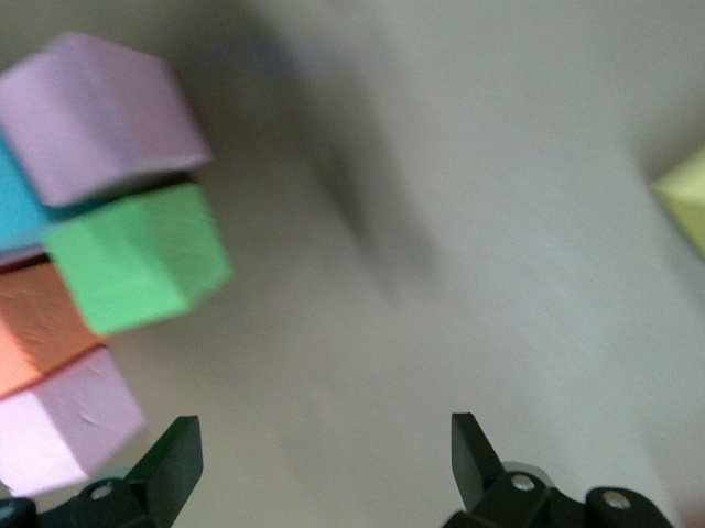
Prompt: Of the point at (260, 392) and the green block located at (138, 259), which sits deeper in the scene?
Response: The point at (260, 392).

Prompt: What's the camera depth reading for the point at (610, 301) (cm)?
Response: About 24 centimetres.

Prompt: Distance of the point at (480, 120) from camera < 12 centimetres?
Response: No.

